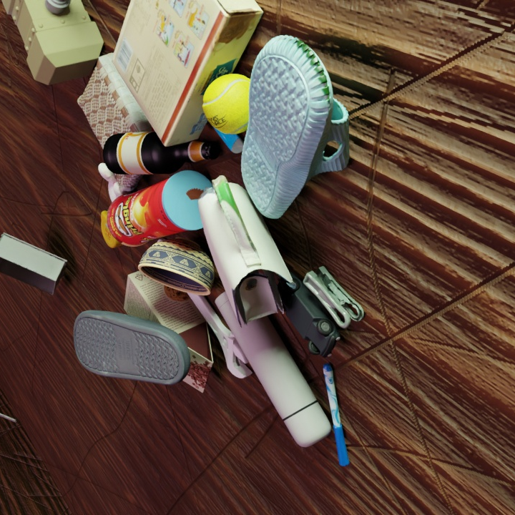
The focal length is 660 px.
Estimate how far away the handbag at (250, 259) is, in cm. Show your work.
Edge pixels: (212, 179), (273, 314)
True size across the line of sight: about 16.9 cm
Apparent size = sqrt((273 - 212)^2 + (314 - 179)^2) = 148 px
Depth = focal length * true size / apparent size = 660 * 16.9 / 148 = 75.4 cm
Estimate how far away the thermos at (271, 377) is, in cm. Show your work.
Edge pixels: (225, 292), (314, 443)
True size across the line of sight: about 23.1 cm
Apparent size = sqrt((314 - 225)^2 + (443 - 292)^2) = 175 px
Depth = focal length * true size / apparent size = 660 * 23.1 / 175 = 87.1 cm
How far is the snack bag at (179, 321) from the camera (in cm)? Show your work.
Edge pixels: (129, 274), (209, 371)
True size across the line of sight: about 20.9 cm
Apparent size = sqrt((209 - 129)^2 + (371 - 274)^2) = 126 px
Depth = focal length * true size / apparent size = 660 * 20.9 / 126 = 109.5 cm
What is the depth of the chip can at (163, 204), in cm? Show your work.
Edge pixels: (100, 215), (212, 185)
True size across the line of sight: about 17.1 cm
Apparent size = sqrt((212 - 100)^2 + (215 - 185)^2) = 116 px
Depth = focal length * true size / apparent size = 660 * 17.1 / 116 = 97.3 cm
